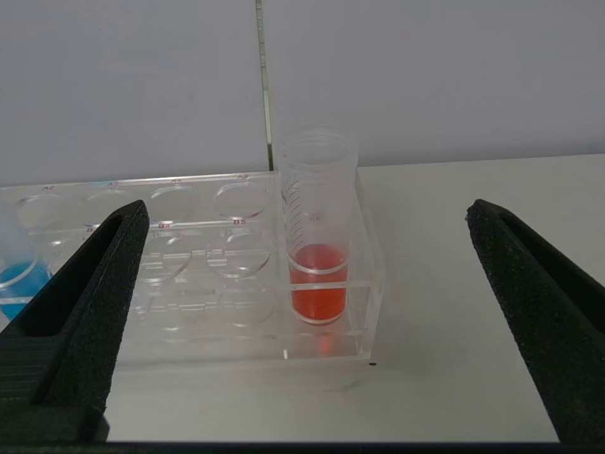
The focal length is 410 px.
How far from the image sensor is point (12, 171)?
1.107 feet

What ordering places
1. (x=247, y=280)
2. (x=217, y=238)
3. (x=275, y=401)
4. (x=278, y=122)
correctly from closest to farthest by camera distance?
(x=275, y=401)
(x=247, y=280)
(x=217, y=238)
(x=278, y=122)

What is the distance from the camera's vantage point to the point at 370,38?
0.291m

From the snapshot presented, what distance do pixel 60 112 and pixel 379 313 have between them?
0.281 metres

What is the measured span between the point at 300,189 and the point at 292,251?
3.4 cm

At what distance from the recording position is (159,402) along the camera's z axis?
220 millimetres

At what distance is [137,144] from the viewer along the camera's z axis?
0.329 metres

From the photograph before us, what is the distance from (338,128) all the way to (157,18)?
0.158 meters

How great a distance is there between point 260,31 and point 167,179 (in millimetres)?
150

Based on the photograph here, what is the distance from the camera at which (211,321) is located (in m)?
0.246

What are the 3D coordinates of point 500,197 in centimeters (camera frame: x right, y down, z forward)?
(16.5, -2.5, 35.1)

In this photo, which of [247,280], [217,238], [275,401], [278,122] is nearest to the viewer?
[275,401]

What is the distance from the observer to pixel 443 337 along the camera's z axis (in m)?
0.252

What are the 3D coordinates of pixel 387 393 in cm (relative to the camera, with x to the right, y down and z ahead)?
(4.6, 9.1, 22.5)

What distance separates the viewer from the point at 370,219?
329 millimetres

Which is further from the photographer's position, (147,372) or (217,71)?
(217,71)

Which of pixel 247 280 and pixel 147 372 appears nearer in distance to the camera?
pixel 147 372

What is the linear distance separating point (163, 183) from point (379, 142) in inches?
7.58

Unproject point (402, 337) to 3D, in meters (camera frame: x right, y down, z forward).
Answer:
(0.060, 0.067, 0.252)

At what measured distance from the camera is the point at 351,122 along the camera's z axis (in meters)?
0.337

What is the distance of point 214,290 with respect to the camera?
25.4 cm

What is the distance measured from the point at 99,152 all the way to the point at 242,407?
0.240 meters
